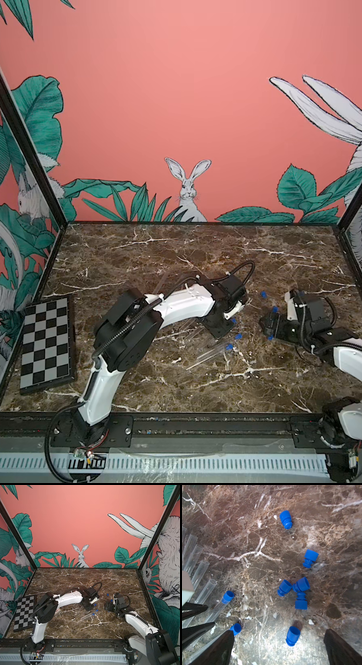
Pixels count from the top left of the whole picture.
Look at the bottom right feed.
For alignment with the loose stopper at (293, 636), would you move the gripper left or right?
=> right
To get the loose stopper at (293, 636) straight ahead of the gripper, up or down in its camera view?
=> down
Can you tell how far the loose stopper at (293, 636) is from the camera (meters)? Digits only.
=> 0.125
